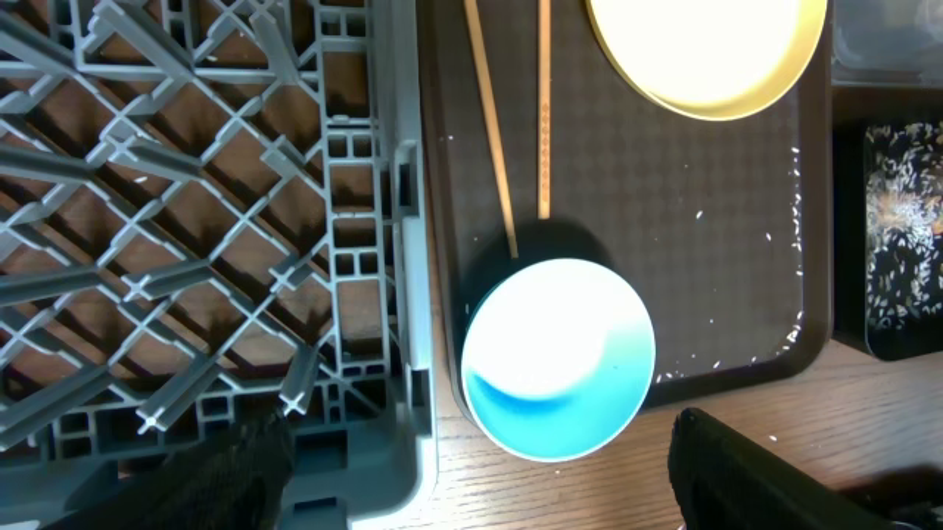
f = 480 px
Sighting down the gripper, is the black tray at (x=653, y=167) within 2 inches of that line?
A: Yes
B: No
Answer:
B
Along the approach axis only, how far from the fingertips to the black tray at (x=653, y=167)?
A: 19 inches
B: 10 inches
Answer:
B
